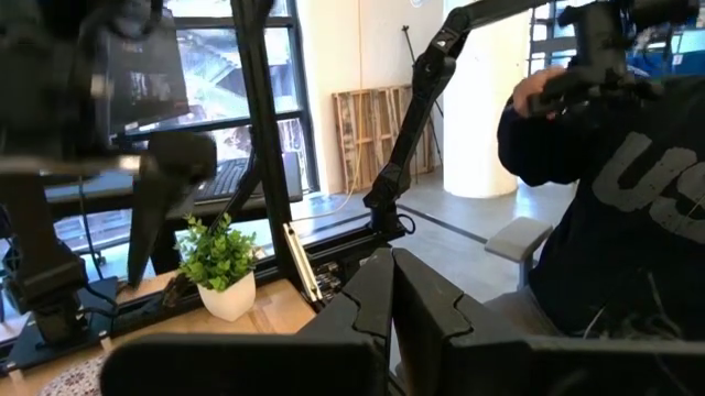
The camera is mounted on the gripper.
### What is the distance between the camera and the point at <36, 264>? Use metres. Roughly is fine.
about 0.5 m

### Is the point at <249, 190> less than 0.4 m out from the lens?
no

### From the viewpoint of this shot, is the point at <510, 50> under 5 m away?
yes

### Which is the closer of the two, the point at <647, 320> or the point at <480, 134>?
the point at <647, 320>

